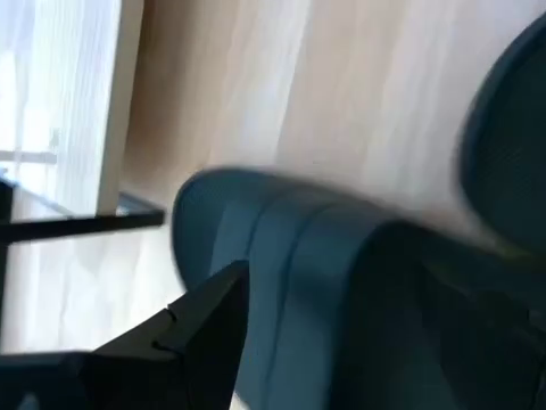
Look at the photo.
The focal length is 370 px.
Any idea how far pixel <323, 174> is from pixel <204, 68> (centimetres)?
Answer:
Approximately 9.8 cm.
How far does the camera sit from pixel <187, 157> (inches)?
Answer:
Depth: 8.8 in.
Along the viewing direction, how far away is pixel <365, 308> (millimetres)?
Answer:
Around 119 mm.
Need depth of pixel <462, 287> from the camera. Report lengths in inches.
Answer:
Approximately 3.2 in.
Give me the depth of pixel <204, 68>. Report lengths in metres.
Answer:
It's roughly 0.212 m from the lens.
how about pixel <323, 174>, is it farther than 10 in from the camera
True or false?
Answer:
False
